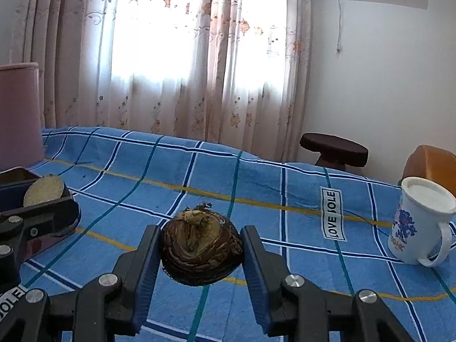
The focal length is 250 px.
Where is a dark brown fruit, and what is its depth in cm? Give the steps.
Location: (201, 242)
Endpoints: (162, 264), (235, 228)
Apparent size = sqrt((235 - 162)^2 + (264 - 228)^2) = 81 px
Actual size ≈ 3.6 cm
Depth = focal length * actual size / apparent size = 250 * 3.6 / 81 = 11.1 cm
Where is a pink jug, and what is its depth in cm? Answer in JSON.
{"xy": [12, 142], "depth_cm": 40.2}
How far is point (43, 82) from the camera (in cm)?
87.9
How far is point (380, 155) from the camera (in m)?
1.891
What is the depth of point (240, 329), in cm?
17.0
